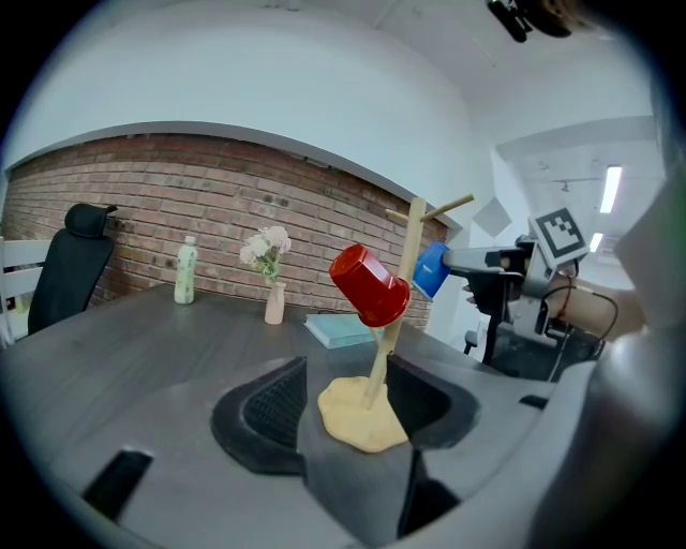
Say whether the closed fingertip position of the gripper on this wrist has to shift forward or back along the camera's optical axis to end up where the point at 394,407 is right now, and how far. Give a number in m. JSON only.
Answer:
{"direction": "back", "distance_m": 0.019}

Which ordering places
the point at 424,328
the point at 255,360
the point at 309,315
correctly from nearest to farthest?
the point at 255,360 → the point at 309,315 → the point at 424,328

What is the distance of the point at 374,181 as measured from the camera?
2.350 ft

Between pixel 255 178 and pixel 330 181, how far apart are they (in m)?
0.343

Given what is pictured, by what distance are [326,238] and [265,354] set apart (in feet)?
1.819

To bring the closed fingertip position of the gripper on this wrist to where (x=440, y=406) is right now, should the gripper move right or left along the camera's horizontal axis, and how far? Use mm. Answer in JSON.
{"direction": "right", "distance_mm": 36}

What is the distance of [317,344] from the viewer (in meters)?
0.423

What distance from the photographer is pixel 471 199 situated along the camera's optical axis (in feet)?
0.446

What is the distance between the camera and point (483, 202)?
2.561 feet

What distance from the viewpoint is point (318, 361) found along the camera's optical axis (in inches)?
13.53

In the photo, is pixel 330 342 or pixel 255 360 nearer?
pixel 255 360

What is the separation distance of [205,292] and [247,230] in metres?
0.318

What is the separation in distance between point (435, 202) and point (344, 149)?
1.862 feet

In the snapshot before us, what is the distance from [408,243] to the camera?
203 mm

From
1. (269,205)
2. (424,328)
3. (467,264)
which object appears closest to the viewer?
(467,264)

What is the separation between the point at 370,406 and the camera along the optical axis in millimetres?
213

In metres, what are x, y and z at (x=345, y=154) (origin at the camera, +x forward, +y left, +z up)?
(0.587, -0.005, 0.501)

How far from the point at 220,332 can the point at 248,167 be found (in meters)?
0.668

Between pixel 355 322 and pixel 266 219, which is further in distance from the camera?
pixel 266 219

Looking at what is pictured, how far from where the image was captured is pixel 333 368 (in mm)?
332

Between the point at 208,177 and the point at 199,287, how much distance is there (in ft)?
1.579

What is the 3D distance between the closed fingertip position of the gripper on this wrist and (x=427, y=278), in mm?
152

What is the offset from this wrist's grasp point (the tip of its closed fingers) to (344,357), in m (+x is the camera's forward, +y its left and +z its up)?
(0.275, 0.007, -0.159)

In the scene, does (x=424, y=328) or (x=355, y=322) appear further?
(x=424, y=328)

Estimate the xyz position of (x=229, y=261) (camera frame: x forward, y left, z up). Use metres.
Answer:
(0.598, 0.483, 0.056)

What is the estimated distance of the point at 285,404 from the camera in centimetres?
7.6

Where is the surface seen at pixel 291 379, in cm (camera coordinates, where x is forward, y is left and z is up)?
(8.4, 3.2, -6.2)
